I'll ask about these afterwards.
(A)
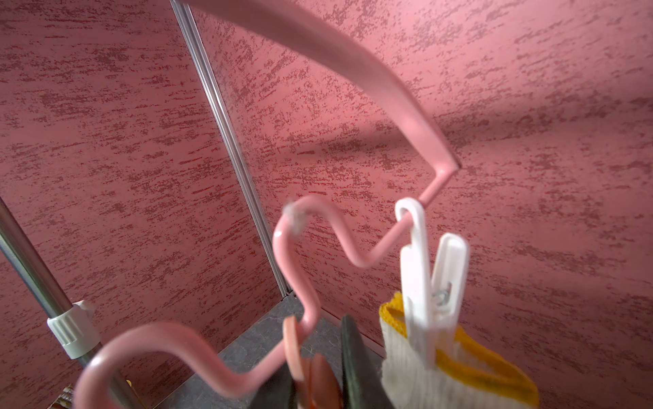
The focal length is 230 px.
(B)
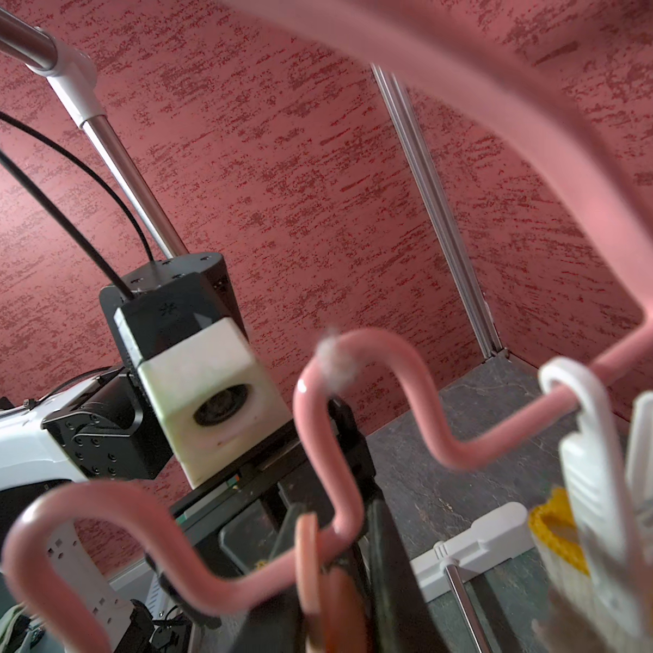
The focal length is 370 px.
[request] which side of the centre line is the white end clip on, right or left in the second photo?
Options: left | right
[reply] right
